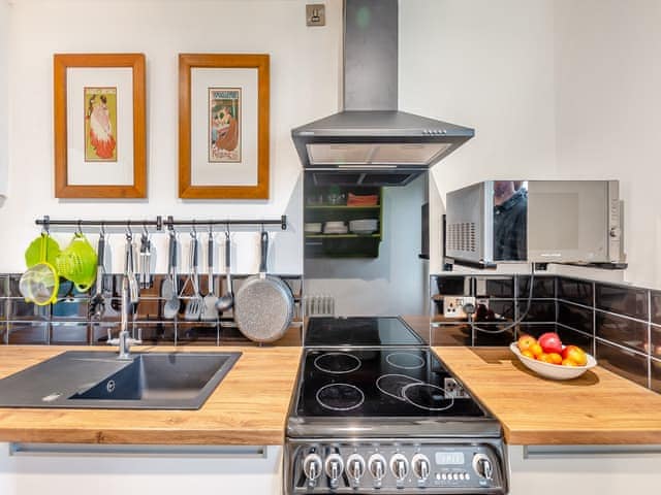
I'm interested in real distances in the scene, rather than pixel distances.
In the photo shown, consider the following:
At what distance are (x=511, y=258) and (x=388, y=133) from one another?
1.82 ft

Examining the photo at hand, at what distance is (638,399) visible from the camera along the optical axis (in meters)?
1.08

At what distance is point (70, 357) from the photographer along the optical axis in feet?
4.72

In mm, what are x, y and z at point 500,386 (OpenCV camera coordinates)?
(537, 439, 1172)

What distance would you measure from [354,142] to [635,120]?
920mm

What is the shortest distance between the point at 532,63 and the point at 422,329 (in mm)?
1239

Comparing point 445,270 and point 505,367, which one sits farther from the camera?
point 445,270

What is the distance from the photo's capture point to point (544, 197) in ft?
3.85

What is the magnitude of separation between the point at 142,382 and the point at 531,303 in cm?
162

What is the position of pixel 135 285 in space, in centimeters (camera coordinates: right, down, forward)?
(-78, 15, 149)

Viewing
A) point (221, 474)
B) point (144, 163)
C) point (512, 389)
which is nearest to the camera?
point (221, 474)

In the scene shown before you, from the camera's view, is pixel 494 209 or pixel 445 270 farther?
pixel 445 270

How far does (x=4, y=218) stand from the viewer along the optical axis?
159 centimetres

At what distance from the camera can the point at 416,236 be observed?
160cm

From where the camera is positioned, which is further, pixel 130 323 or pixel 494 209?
pixel 130 323

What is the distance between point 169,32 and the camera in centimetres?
158

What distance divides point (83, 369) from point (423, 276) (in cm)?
135

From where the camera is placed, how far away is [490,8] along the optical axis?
159cm

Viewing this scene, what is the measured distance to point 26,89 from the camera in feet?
5.21

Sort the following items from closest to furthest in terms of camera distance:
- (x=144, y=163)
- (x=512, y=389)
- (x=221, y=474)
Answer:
1. (x=221, y=474)
2. (x=512, y=389)
3. (x=144, y=163)

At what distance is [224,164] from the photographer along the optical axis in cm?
157

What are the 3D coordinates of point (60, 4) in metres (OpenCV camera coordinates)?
(-1.15, -1.03, 1.58)

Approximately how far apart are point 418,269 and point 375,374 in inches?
20.1
